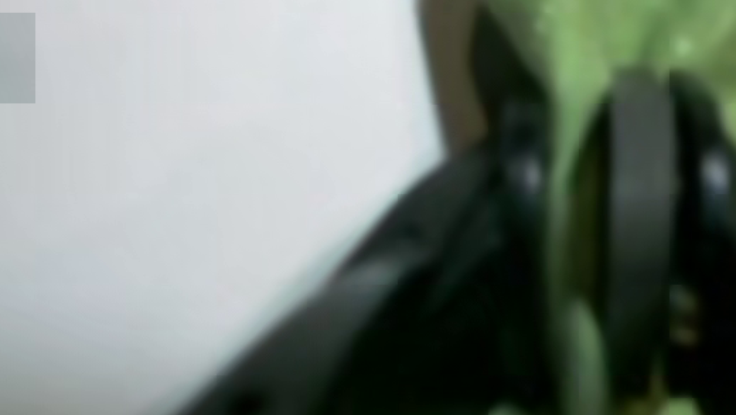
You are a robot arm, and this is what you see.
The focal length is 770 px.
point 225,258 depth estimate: 12.2 centimeters
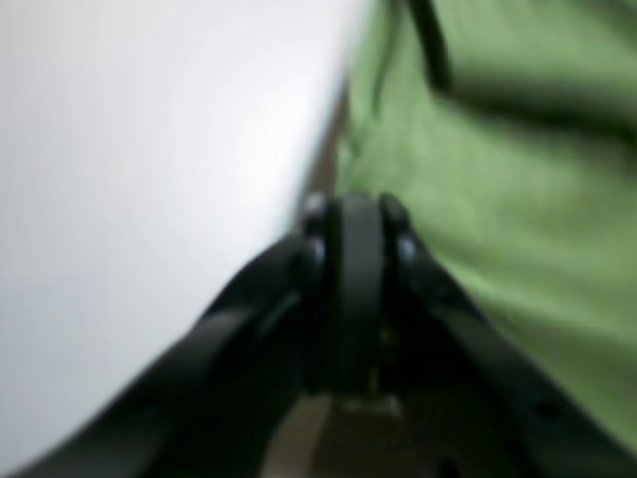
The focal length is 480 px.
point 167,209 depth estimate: 18.4 centimeters
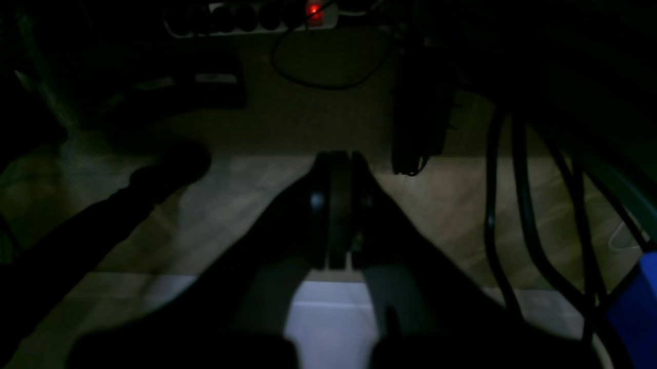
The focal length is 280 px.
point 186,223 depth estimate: 99.4 centimeters
